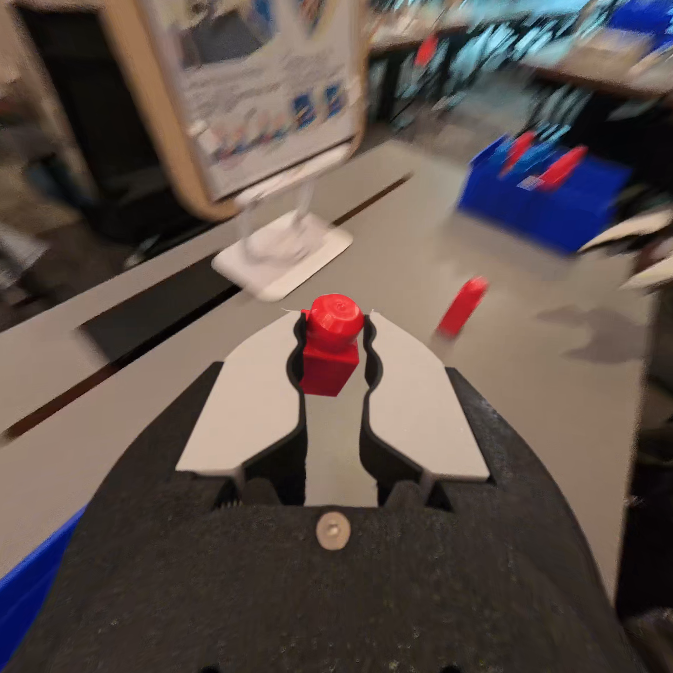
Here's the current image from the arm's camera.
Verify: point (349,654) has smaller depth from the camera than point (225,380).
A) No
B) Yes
B
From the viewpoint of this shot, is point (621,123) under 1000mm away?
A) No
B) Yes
A
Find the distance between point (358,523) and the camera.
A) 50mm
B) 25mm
A
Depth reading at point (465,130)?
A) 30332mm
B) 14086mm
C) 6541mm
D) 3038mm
D
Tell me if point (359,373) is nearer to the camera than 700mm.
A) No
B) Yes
B
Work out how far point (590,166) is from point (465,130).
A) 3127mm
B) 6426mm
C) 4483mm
A
